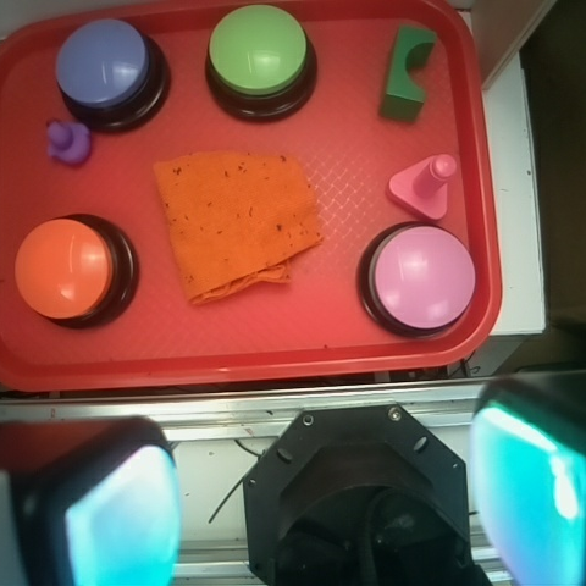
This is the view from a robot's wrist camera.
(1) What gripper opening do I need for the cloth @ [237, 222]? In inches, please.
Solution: About 4.4 in.
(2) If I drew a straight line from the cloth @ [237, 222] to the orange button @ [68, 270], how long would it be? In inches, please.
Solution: About 4.6 in.
